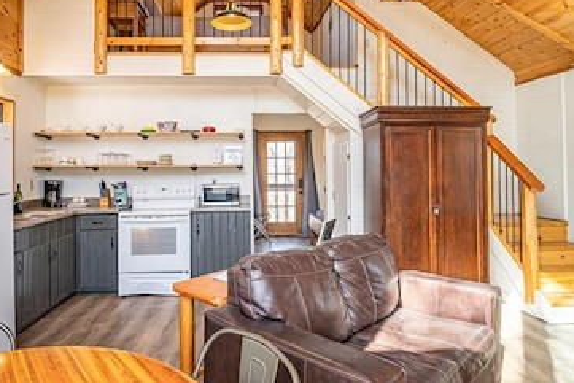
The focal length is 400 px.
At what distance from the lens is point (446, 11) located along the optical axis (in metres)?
5.25

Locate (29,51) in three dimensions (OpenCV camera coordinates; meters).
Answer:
(-2.85, -1.54, 4.06)

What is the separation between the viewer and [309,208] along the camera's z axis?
328 inches

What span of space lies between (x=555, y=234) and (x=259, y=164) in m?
5.14

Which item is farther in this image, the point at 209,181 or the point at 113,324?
the point at 209,181

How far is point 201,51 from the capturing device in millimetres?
4239

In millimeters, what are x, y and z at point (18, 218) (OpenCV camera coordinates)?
(-2513, 246, 3525)

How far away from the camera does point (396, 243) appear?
12.1ft

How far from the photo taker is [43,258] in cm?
360

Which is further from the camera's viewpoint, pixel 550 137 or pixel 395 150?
pixel 550 137

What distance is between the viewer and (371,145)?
3.94m

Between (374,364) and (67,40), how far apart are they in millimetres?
4402

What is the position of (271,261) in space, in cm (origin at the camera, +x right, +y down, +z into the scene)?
(-9, 34, 203)

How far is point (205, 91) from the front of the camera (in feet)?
16.5

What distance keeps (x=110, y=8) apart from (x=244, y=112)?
7.54 feet

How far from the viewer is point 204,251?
4.51m

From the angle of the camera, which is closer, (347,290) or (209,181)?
(347,290)

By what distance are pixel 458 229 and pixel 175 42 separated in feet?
11.1

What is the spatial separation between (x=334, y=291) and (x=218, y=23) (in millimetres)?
2841

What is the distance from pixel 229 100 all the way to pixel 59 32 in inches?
82.5

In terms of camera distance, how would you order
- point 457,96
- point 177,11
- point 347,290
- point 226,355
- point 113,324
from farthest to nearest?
point 177,11 > point 457,96 > point 113,324 > point 347,290 > point 226,355

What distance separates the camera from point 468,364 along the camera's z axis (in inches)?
81.0

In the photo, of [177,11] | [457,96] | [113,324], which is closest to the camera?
[113,324]
